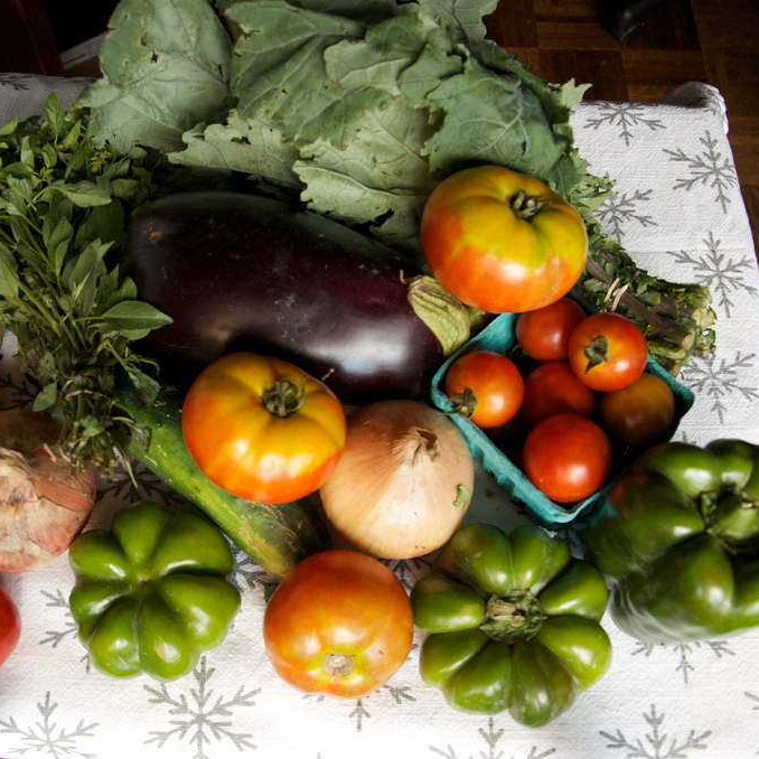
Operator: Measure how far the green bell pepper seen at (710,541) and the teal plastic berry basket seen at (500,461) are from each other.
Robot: about 10.7 cm
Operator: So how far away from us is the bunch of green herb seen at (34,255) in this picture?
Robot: about 50.4 cm
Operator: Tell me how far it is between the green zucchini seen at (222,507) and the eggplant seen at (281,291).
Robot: about 12.6 cm
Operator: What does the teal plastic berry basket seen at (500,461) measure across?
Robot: about 10.8 cm
